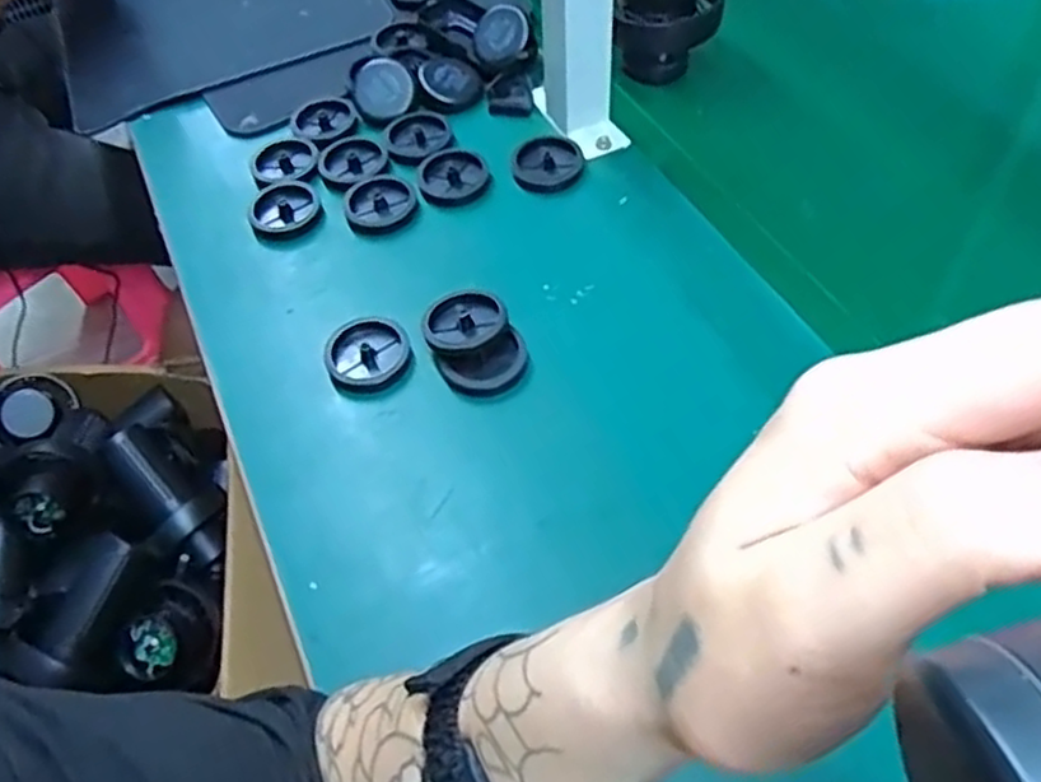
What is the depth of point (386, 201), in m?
0.643
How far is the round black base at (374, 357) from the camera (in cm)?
55.5
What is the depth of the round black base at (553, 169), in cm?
65.2
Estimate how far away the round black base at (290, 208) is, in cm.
65.2
